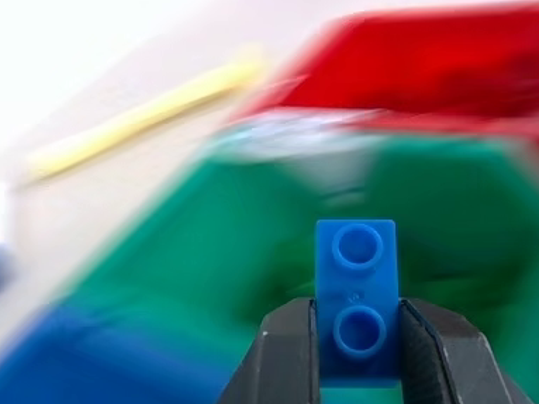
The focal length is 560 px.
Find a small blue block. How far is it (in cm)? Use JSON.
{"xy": [358, 299], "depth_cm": 9.6}
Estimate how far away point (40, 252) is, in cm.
43.1
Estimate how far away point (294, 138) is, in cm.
26.0
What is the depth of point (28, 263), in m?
0.426
